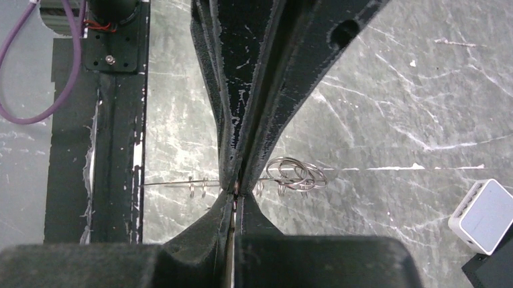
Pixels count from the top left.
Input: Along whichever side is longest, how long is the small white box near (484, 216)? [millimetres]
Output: 109 millimetres.
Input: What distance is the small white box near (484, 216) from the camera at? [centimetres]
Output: 44.4 centimetres.
